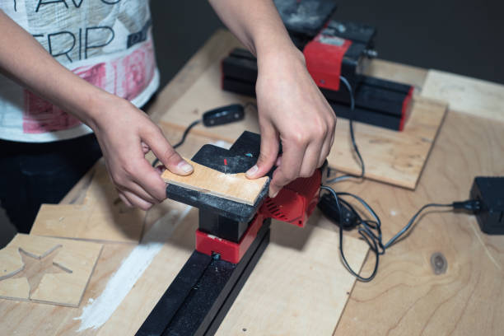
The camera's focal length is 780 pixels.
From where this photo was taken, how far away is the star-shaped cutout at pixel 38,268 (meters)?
0.853 meters
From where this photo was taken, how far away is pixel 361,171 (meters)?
0.984 meters
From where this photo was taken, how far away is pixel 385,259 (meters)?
0.887 meters
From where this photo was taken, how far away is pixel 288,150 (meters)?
0.762 meters
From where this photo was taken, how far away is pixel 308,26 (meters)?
1.061 meters
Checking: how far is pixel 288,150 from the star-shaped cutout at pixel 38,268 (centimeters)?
31.1 centimeters
